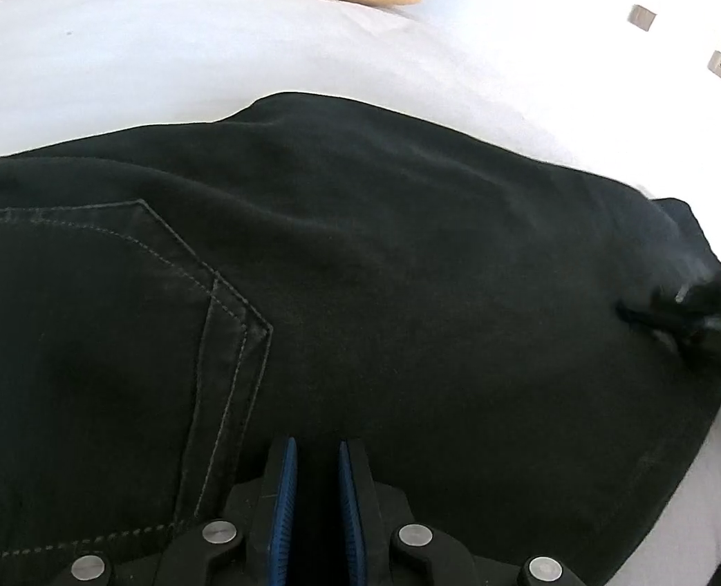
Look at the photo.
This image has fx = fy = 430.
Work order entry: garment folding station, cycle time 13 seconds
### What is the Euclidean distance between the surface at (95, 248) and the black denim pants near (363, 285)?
around 90 mm

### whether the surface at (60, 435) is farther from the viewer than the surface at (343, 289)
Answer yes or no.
no

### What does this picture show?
A gripper with blue-lined jaws is positioned over a dark garment with a stitched pocket, while another dark object is partly visible at the right edge.

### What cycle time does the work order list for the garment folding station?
The listed cycle time is 13 seconds.

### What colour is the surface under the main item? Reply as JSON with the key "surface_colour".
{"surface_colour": "white"}

